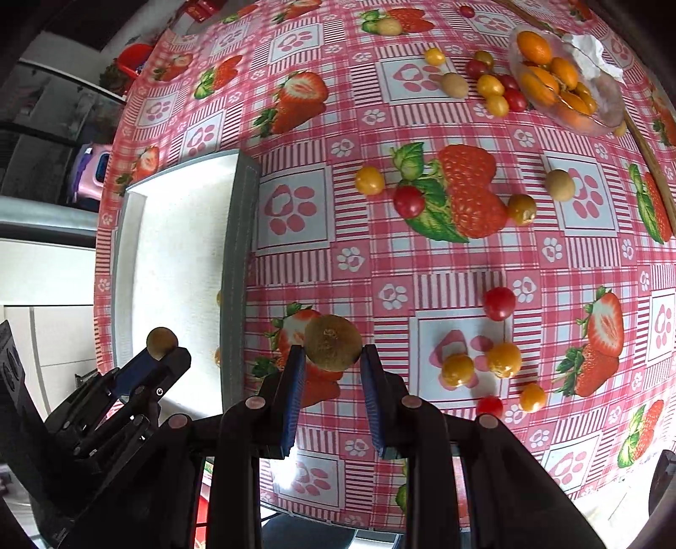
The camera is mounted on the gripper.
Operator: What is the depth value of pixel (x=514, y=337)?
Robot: ~0.149 m
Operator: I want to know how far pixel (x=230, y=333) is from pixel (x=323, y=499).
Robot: ~0.183 m
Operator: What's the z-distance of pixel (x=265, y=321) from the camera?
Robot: ~0.210 m
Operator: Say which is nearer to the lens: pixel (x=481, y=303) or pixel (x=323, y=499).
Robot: pixel (x=481, y=303)
